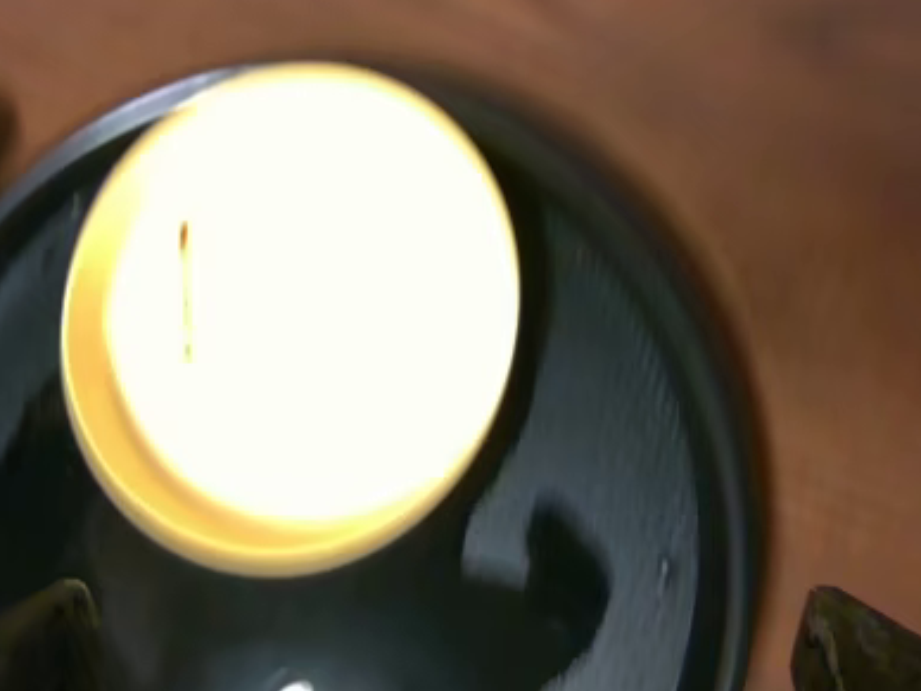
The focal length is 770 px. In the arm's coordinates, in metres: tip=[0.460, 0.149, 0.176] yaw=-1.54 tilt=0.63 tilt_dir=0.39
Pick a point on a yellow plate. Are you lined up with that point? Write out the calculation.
Yellow plate: pixel (288, 340)
Spot straight below the gripper: (569, 547)
Offset right in the image ≈ -0.109 m
Offset up in the image ≈ 0.077 m
Image right, in the arm's axes = (cos(yaw), sin(yaw)) = (cos(-1.54), sin(-1.54)) = (0.031, -1.000)
Image up, in the arm's axes = (-sin(yaw), cos(yaw)) = (1.000, 0.031)
Move = offset right · image right + offset up · image up = -0.109 · (0.031, -1.000) + 0.077 · (1.000, 0.031) = (0.074, 0.111) m
Goal = tip + move = (0.460, 0.149) + (0.074, 0.111) = (0.534, 0.260) m
Length of the move = √(0.074² + 0.111²) = 0.133 m
Lined up (within 0.02 m)? 0.133 ≥ 0.02, so no
